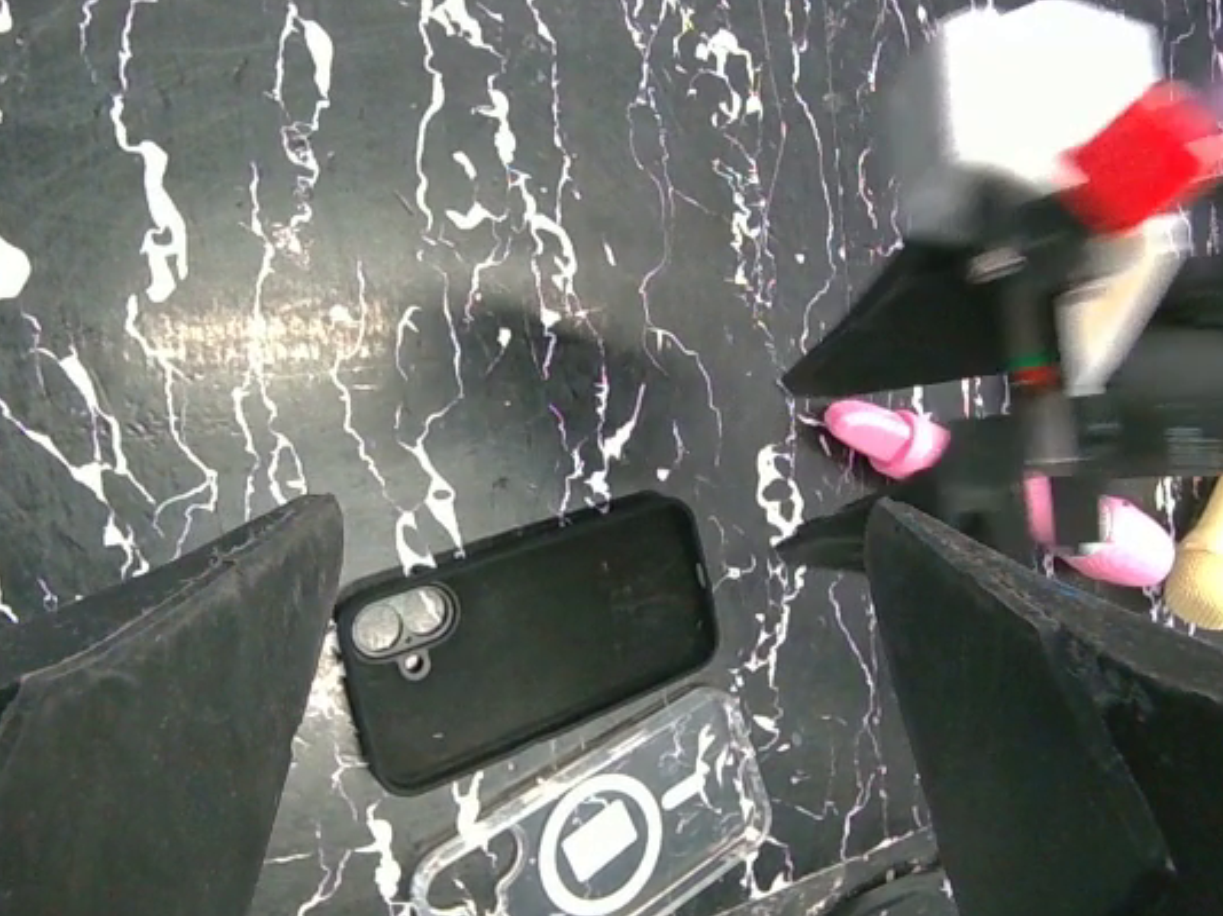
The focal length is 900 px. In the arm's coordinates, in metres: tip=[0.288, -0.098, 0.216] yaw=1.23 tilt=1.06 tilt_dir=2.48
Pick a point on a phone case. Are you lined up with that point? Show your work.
Phone case: at (580, 862)
Where the gripper would land if it went straight down: (336, 506)
Offset right in the picture ≈ 0.100 m
Offset up in the picture ≈ -0.143 m
Picture right, in the arm's axes = (cos(yaw), sin(yaw)) = (cos(1.23), sin(1.23)) = (0.334, 0.942)
Picture up, in the arm's axes = (-sin(yaw), cos(yaw)) = (-0.942, 0.334)
Move = offset right × picture right + offset up × picture up = 0.100 × (0.334, 0.942) + (-0.143) × (-0.942, 0.334) = (0.168, 0.046) m
Target = tip + move = (0.288, -0.098) + (0.168, 0.046) = (0.456, -0.052) m
Distance to move = √(0.168² + 0.046²) = 0.174 m
Lined up (within 0.02 m)? 0.174 ≥ 0.02, so no
